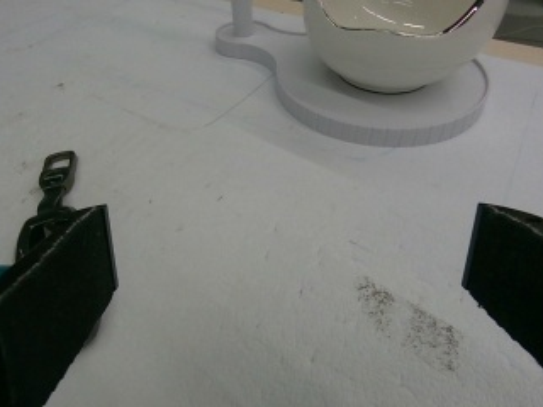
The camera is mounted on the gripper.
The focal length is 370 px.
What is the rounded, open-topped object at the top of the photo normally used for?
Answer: Holding food or other items
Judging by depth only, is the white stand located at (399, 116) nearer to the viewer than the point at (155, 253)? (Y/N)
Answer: N
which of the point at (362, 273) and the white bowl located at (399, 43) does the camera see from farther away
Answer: white bowl located at (399, 43)
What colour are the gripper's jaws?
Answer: The gripper's jaws are black.
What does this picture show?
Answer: A gripper's two dark jaws are open above a pale, smudged surface, with a shiny bowl on a round-ended base at the top and a dark clip-like object on the left.
